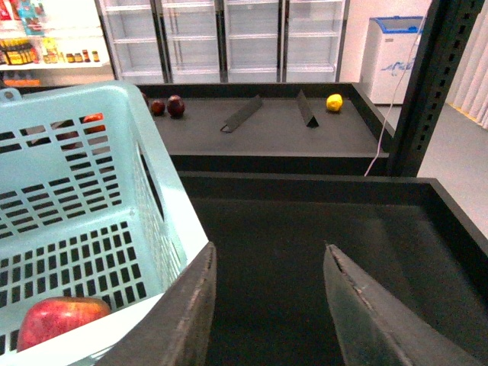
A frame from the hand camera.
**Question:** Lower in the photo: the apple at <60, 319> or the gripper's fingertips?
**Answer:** The apple at <60, 319>.

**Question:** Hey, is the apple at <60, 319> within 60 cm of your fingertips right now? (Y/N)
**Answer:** Y.

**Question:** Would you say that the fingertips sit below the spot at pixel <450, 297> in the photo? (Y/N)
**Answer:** N.

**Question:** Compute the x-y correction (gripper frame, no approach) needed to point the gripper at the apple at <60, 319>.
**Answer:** Left 18.4 cm, down 18.5 cm.

